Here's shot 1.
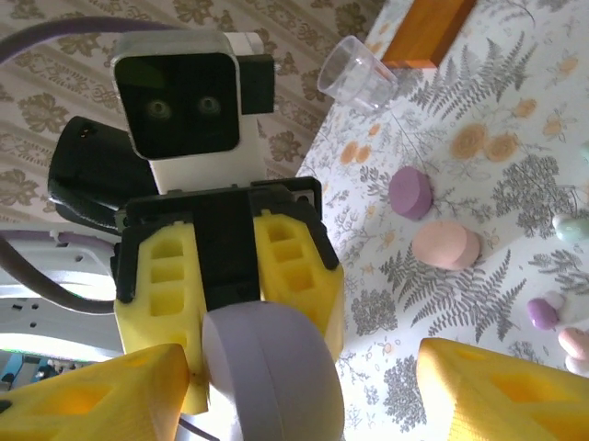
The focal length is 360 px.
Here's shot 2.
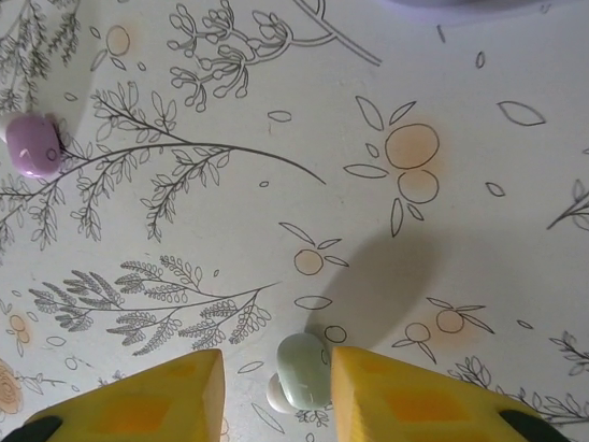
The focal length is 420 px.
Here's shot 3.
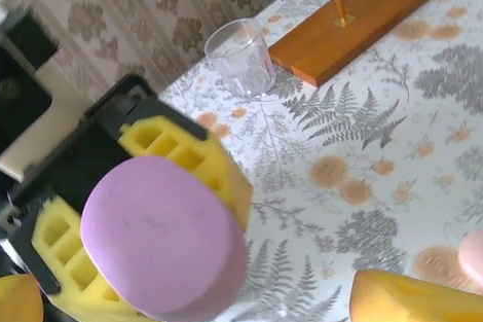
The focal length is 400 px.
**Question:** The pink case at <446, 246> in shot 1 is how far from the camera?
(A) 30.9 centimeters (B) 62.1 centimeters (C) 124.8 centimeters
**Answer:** (A) 30.9 centimeters

